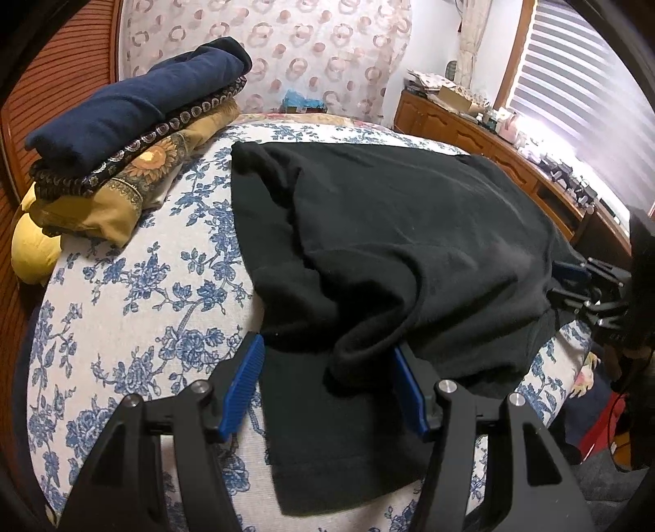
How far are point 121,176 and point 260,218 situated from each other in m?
0.13

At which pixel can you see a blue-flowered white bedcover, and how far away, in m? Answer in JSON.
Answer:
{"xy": [135, 286], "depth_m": 0.131}

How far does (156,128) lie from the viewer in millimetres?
168

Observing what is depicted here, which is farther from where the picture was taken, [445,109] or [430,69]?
[430,69]

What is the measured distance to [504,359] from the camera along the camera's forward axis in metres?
0.12

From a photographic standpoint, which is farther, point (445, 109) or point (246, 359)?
point (445, 109)

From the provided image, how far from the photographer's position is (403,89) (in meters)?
1.80

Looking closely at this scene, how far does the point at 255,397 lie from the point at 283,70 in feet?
7.10

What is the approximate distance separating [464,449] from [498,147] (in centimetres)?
167.0

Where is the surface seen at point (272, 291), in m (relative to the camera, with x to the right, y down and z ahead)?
(-0.025, 0.009, 0.118)

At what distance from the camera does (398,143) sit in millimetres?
384

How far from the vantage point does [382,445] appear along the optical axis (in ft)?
0.31

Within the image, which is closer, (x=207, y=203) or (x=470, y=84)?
(x=207, y=203)

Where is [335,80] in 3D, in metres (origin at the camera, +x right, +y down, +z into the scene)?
(0.082, -1.575, 1.630)

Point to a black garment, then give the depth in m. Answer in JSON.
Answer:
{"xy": [389, 228], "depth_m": 0.182}

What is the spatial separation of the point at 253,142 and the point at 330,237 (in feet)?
0.54

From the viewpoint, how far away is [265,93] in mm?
1599

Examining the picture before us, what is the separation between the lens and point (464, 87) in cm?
146.1

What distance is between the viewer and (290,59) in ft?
4.67

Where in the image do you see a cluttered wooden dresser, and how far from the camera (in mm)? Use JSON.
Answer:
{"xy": [470, 127], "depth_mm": 1268}

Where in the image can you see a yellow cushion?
(30, 254)
